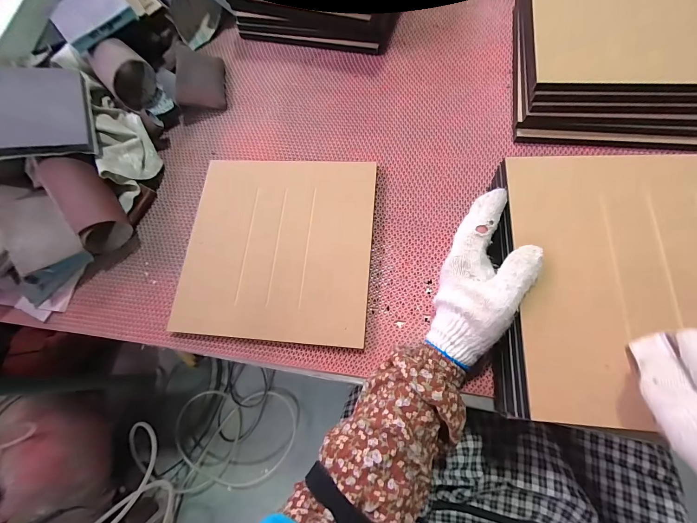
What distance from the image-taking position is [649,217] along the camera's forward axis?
0.912 ft

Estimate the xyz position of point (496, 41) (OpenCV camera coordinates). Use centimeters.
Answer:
(22.1, -32.9, 45.5)

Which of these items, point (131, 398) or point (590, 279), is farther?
point (131, 398)

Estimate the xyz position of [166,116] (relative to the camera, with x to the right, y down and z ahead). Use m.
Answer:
(-0.275, -0.219, 0.460)

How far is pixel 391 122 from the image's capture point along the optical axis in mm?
446

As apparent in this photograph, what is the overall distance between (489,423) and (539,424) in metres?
0.057

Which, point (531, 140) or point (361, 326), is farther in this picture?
point (531, 140)

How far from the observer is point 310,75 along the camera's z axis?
19.18 inches

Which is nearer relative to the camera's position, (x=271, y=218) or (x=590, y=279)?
(x=590, y=279)

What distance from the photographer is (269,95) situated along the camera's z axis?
484 millimetres

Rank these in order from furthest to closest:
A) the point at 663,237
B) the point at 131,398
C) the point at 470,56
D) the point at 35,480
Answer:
1. the point at 131,398
2. the point at 35,480
3. the point at 470,56
4. the point at 663,237

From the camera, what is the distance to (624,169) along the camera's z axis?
29.1 centimetres

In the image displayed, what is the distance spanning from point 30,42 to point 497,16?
26.14 inches

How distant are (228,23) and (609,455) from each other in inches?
33.52

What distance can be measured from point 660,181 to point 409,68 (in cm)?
34.8

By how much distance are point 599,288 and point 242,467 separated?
3.640ft

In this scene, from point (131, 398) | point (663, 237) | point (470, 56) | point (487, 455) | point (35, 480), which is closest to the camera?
point (663, 237)

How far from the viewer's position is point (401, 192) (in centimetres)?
41.1

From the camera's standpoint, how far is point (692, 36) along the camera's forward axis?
1.139 feet

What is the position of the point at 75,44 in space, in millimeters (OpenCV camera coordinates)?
(-365, -290, 407)

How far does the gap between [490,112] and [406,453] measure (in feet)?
1.435

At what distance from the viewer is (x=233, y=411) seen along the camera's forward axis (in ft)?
3.338

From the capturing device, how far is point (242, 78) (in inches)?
19.61
